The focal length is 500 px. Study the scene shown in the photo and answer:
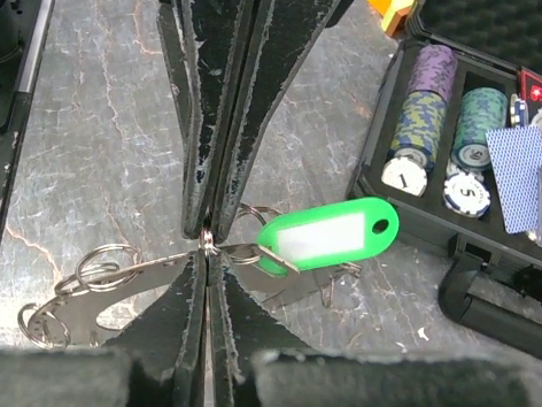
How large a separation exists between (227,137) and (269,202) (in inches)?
12.86

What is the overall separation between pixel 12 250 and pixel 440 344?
14.10 inches

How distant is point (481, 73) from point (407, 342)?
27.7 centimetres

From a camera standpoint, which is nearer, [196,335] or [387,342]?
[196,335]

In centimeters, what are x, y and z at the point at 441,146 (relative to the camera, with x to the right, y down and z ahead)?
(14.5, -4.9, 44.8)

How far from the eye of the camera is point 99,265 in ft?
1.282

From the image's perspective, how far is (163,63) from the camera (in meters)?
0.506

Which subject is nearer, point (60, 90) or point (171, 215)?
point (171, 215)

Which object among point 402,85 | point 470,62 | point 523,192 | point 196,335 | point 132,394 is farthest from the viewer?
point 470,62

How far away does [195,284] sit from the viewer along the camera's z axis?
0.367 feet

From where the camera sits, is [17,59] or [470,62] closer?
[17,59]

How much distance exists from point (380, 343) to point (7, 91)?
1.308ft

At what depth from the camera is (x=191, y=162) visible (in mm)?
131

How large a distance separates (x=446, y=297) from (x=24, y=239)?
34.9 cm

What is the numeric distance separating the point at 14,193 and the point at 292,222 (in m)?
0.334

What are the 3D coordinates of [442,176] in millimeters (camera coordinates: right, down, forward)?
(142, -23, 436)

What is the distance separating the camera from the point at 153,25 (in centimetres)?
52.9

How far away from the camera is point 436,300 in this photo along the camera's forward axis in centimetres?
44.2

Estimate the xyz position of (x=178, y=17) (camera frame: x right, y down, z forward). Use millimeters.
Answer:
(-25, -49, 130)

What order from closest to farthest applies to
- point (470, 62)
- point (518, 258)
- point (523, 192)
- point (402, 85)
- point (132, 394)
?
1. point (132, 394)
2. point (518, 258)
3. point (523, 192)
4. point (402, 85)
5. point (470, 62)

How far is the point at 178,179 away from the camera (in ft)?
1.458

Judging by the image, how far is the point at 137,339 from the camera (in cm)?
8.0

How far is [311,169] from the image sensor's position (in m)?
0.481
